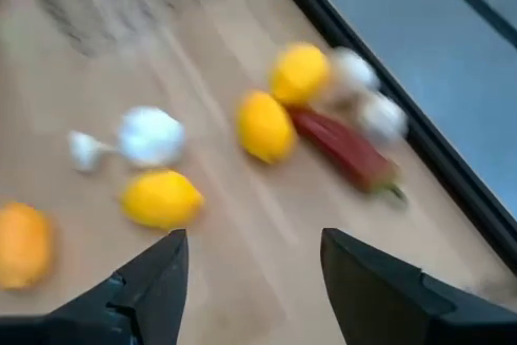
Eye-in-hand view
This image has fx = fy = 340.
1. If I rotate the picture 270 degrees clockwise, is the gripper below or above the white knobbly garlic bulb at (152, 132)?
Above.
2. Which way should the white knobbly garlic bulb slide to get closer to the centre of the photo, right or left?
Right.
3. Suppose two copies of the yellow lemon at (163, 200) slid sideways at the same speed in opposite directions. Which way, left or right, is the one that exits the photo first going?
Left.
